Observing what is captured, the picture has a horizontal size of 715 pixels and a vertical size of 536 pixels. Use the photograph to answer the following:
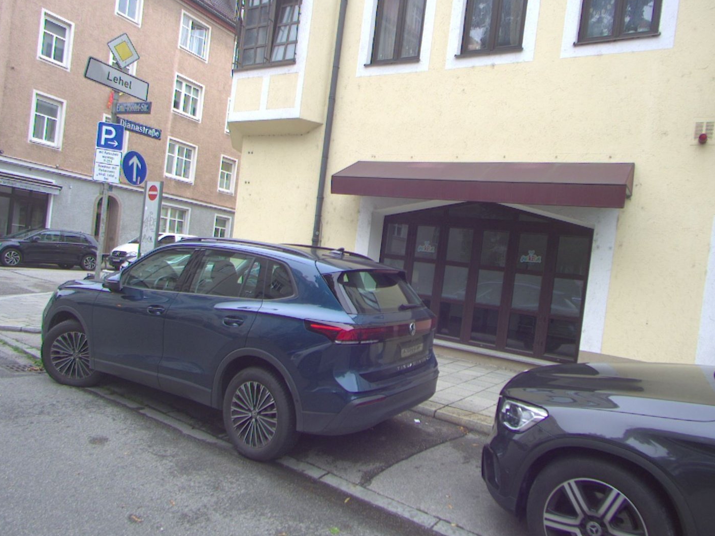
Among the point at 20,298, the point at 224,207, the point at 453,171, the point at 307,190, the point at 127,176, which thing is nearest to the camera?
the point at 453,171

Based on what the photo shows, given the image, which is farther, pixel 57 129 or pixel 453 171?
pixel 57 129

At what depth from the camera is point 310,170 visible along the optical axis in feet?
34.2

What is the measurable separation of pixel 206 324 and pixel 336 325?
1235mm

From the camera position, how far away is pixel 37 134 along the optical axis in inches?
913

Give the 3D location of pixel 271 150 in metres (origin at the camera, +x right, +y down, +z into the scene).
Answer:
(-1.84, -2.44, 11.03)

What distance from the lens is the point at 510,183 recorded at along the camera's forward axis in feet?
24.0

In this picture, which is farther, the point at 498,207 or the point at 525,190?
the point at 498,207

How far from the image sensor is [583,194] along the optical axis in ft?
22.3

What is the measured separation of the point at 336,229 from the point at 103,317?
5527mm

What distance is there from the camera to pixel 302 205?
10.5 meters

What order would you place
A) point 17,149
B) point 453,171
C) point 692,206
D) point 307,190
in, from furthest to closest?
point 17,149 > point 307,190 > point 453,171 > point 692,206

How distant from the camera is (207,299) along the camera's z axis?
4.41 meters

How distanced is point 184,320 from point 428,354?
2119mm

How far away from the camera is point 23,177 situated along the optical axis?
2240 centimetres

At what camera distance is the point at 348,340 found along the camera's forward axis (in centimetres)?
368

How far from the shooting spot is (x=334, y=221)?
394 inches

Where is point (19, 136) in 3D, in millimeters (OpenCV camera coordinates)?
(-14103, -5280, 21937)

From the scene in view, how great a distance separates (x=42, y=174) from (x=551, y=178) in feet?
75.3

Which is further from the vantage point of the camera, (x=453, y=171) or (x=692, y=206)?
(x=453, y=171)

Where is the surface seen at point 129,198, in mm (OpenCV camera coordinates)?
(-11587, -3387, 26350)

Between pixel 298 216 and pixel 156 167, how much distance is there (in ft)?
64.8

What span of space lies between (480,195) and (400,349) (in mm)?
4278
